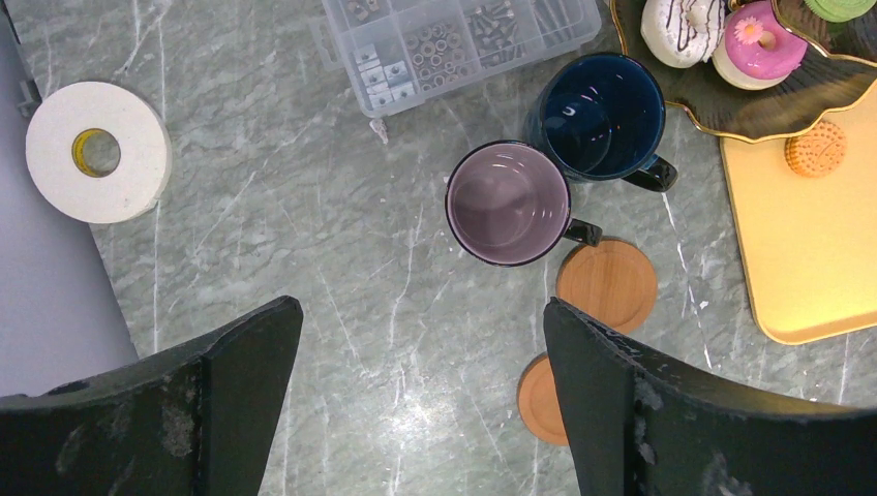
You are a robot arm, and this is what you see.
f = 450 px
Query: If the arm must stay on the far side of the white tape roll at (86, 109) from the pink donut at (765, 64), which side of the white tape roll at (86, 109) should it be on, left or right?
Result: left
Query: If a tape measure were stretched from the pink donut at (765, 64) to the navy mug at (598, 113), which way would it unroll in the image, left or right?
Result: left
Query: To push the white tape roll at (86, 109) closer to the navy mug at (598, 113), which way in the camera image should the gripper shove it, right or left?
Result: right
